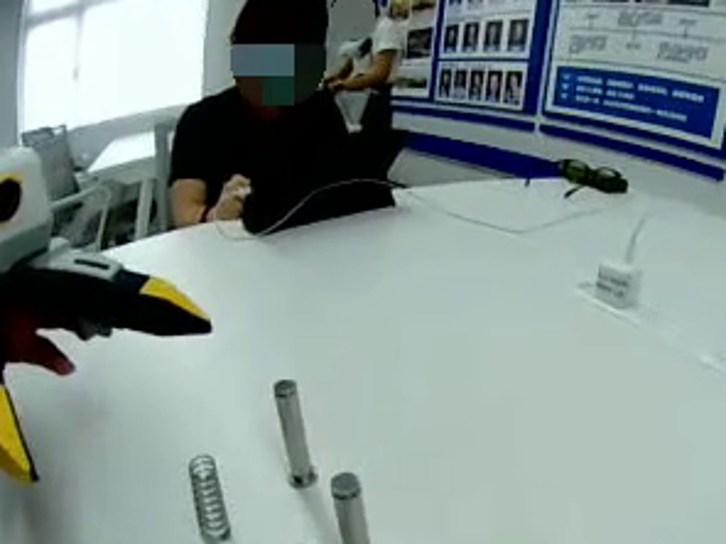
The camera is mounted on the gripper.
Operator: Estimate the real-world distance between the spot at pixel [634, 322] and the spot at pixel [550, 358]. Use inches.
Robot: 4.5 inches
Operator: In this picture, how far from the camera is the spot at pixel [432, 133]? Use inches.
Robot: 154.3 inches
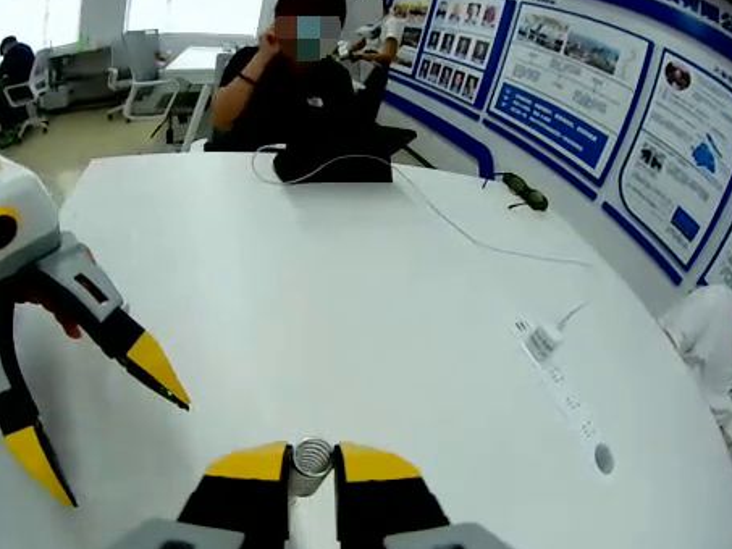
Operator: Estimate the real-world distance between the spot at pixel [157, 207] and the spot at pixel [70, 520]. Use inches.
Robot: 15.4 inches
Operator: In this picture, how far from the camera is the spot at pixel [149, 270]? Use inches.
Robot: 11.9 inches
